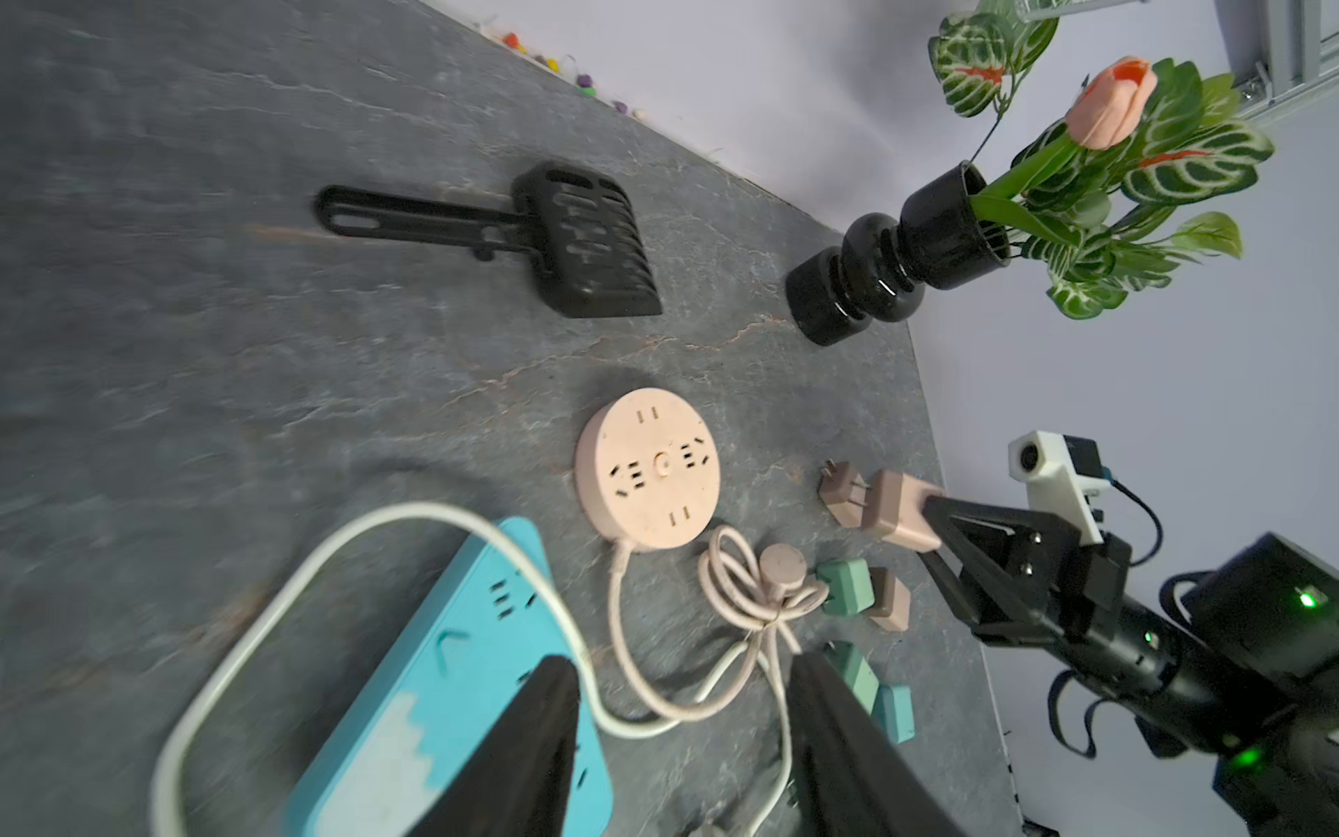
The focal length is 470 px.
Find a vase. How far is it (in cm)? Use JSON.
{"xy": [862, 283], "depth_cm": 44.1}
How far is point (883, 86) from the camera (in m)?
0.456
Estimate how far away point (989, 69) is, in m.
0.338
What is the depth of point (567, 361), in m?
0.318
